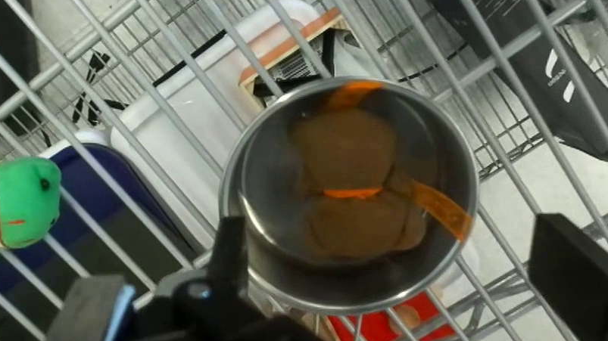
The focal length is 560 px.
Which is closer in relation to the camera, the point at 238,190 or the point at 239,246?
the point at 239,246

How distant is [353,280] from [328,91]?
78mm

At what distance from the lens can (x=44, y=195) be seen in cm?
22.1

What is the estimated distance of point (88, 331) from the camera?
97mm

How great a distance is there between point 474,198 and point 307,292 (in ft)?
0.241

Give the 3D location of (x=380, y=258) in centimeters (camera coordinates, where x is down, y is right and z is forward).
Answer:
(3.6, 3.1, 22.4)

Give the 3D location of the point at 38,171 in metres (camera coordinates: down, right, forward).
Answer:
(0.000, -0.106, 0.220)

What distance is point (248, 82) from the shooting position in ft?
1.996

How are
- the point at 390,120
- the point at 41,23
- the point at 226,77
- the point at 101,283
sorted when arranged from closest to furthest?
the point at 101,283 < the point at 390,120 < the point at 226,77 < the point at 41,23

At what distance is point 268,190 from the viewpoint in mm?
219

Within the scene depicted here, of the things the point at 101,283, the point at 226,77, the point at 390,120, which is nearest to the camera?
the point at 101,283

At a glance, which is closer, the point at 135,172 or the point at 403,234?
the point at 403,234

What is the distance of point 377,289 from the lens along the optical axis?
219 mm

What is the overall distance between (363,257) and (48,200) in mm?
130

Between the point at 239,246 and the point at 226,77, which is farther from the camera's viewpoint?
the point at 226,77

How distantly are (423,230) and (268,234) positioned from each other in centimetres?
6.2

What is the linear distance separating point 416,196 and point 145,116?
19.25 inches

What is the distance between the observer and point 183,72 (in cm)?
62.7

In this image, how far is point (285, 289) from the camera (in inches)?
8.55

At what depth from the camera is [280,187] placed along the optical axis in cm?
21.9

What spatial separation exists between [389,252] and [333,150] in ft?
0.158

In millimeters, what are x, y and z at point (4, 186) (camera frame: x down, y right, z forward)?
(6, -115, 211)

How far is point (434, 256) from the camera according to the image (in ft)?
0.706
